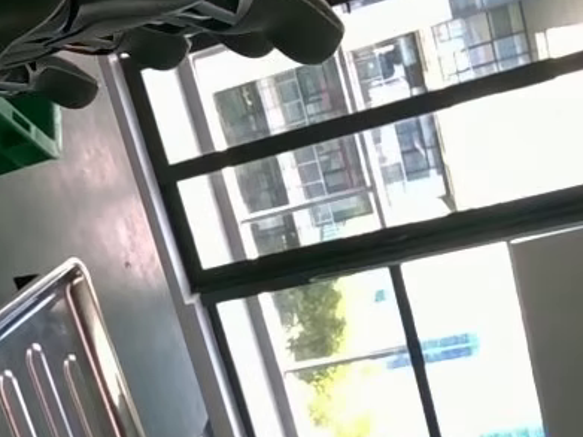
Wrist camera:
### Depth estimate for point 491,416, please. Report lengths in m.
3.32

### What's the depth to point 267,333 in m?
3.37

### In this image, is point 373,379 over 1.7 m away from the camera?
Yes.

